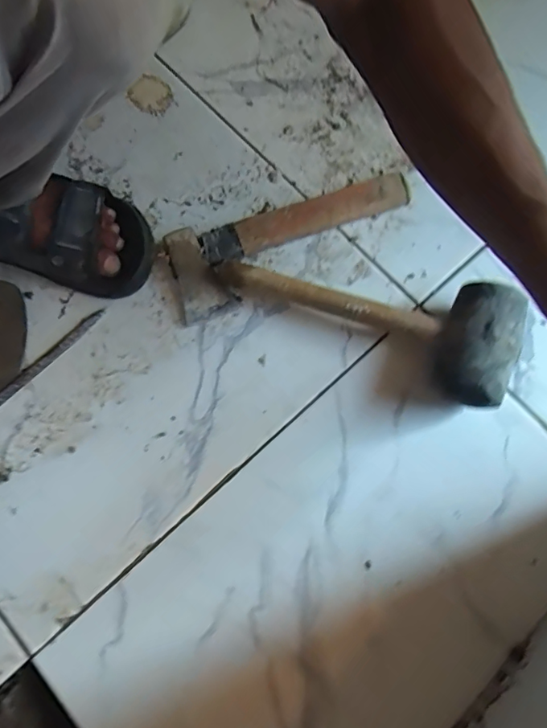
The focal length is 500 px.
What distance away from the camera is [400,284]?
1.758 feet

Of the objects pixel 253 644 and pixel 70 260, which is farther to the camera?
pixel 70 260

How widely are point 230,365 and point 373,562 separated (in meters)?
0.234

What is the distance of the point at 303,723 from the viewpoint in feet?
1.416

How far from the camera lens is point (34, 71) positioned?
0.240 meters

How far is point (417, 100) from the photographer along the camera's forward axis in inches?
12.04

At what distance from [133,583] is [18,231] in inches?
13.80

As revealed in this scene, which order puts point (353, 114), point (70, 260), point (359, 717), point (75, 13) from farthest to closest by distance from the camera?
1. point (353, 114)
2. point (70, 260)
3. point (359, 717)
4. point (75, 13)

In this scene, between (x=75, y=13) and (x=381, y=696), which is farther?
(x=381, y=696)

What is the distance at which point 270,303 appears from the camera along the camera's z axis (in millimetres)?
524

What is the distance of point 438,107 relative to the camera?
0.963ft

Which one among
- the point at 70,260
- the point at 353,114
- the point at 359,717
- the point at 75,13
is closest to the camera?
the point at 75,13

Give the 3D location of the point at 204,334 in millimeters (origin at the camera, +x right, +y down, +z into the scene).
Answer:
(-72, -31, 526)

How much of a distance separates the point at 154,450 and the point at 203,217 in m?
0.260

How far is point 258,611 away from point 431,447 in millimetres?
222

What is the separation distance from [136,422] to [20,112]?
302 millimetres

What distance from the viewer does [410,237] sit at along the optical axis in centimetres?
54.4

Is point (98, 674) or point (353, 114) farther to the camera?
point (353, 114)

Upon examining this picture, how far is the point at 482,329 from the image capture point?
17.51 inches

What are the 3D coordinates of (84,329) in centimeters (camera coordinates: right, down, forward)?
(-19.8, -3.6, 52.3)

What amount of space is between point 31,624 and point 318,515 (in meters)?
0.280

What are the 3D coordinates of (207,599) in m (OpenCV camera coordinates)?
(-0.060, 0.216, 0.458)

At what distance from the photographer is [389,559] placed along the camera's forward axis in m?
0.464
